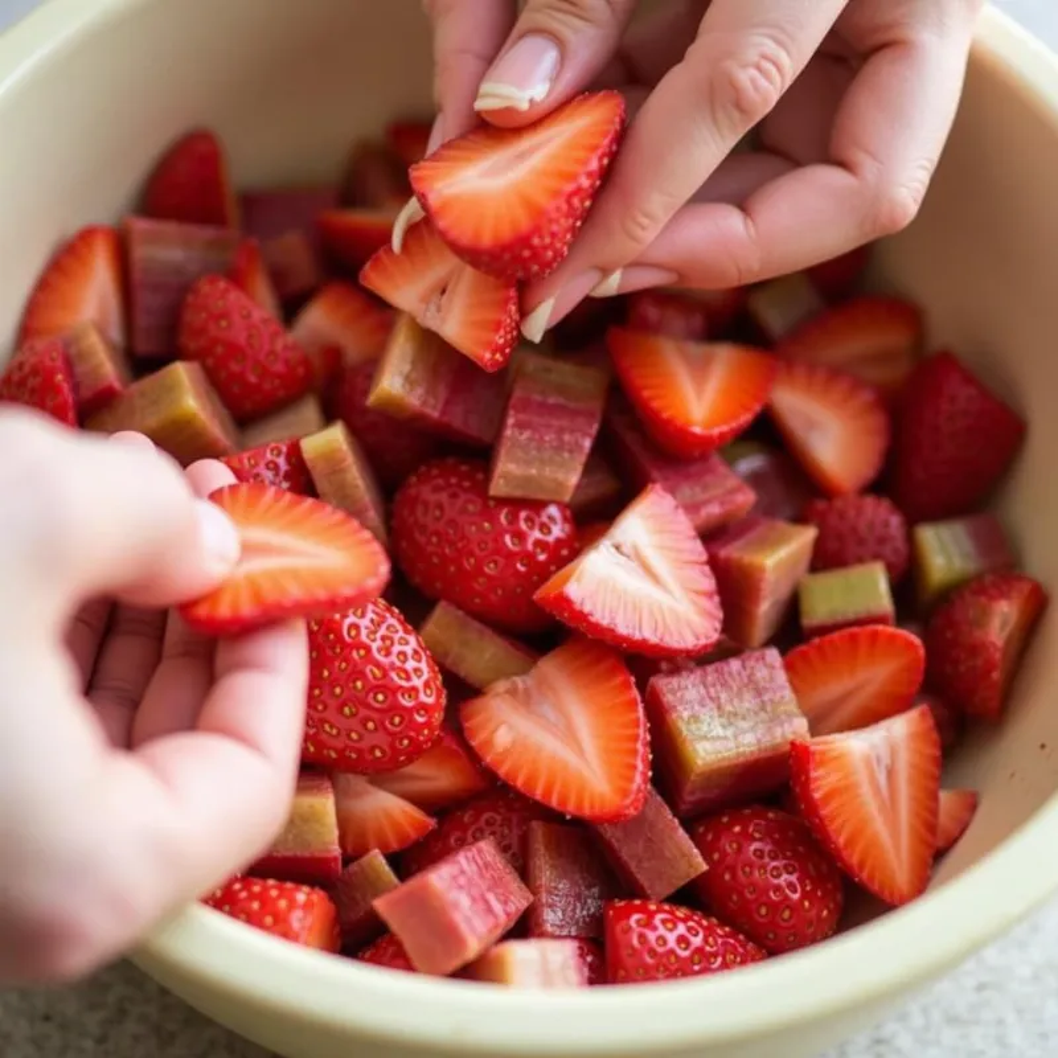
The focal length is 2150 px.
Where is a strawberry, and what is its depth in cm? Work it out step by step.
Location: (520, 187)
Opposite edges: (443, 237), (623, 118)
Span in the image = √((623 − 443)² + (237 − 118)²) = 216 px
Actual span ≈ 3.3 cm
Depth = focal length × actual span ÷ span in the image = 2150 × 3.3 ÷ 216 = 32.8 cm
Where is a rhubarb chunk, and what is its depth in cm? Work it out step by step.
Location: (724, 730)
Opposite edges: (671, 803), (782, 659)
Span in the image = √((782 − 671)² + (803 − 659)²) = 182 px
Actual span ≈ 2.9 cm
Depth = focal length × actual span ÷ span in the image = 2150 × 2.9 ÷ 182 = 34.3 cm
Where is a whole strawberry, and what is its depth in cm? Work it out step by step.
Location: (479, 544)
Opposite edges: (397, 493), (544, 581)
Span in the image = √((544 − 397)² + (581 − 493)²) = 171 px
Actual span ≈ 2.8 cm
Depth = focal length × actual span ÷ span in the image = 2150 × 2.8 ÷ 171 = 35.2 cm
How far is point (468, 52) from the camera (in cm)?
35.5
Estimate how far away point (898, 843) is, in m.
0.33
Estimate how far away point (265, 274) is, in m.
0.39
